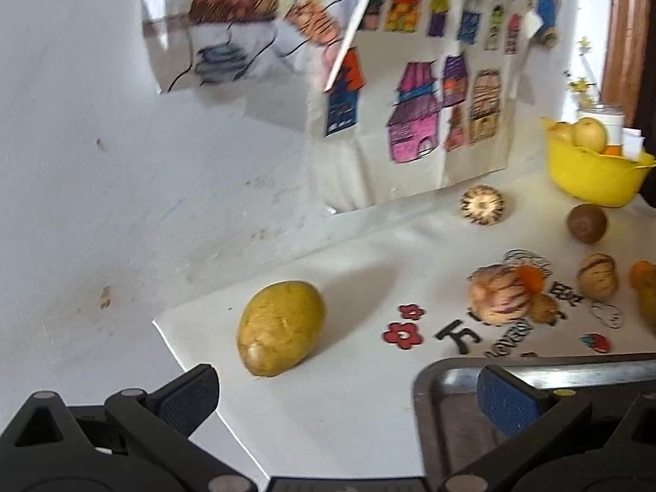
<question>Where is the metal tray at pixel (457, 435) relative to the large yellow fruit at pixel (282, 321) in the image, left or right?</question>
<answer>right</answer>
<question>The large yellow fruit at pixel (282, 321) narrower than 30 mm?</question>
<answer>no</answer>
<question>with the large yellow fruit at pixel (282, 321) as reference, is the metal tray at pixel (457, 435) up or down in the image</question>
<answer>down</answer>
